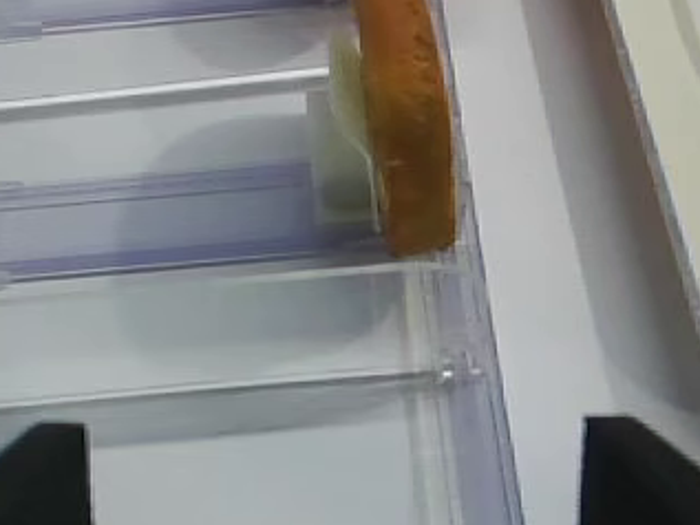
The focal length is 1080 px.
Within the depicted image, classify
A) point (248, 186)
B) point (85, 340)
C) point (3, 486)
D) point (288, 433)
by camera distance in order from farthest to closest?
point (248, 186)
point (85, 340)
point (288, 433)
point (3, 486)

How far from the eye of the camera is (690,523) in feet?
0.302

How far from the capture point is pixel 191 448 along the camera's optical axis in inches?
11.96

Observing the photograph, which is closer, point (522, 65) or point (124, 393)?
point (124, 393)

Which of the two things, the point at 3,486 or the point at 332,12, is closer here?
the point at 3,486

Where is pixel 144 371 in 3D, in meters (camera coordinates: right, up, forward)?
(-0.061, -0.032, 0.318)

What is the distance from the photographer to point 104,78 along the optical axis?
386 millimetres

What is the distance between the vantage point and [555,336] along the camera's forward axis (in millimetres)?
318

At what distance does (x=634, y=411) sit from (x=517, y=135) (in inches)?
4.10

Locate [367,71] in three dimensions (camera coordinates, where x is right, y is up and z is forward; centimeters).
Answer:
(0.4, 4.6, 26.0)

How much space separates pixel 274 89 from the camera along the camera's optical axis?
0.378 m

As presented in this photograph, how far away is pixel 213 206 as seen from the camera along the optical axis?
35.1cm

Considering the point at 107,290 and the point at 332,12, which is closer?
the point at 107,290

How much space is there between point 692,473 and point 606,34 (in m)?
0.305

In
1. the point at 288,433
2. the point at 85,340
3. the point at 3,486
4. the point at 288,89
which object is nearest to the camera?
the point at 3,486

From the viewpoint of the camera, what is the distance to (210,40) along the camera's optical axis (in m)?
0.393

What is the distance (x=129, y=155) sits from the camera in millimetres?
365

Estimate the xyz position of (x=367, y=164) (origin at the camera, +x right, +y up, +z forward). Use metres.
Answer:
(0.005, 0.027, 0.292)

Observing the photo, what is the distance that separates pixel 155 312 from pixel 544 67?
0.159 meters

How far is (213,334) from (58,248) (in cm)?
6.2

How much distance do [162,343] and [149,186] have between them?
0.061 meters

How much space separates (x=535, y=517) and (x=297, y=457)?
66 mm

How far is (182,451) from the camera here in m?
0.303
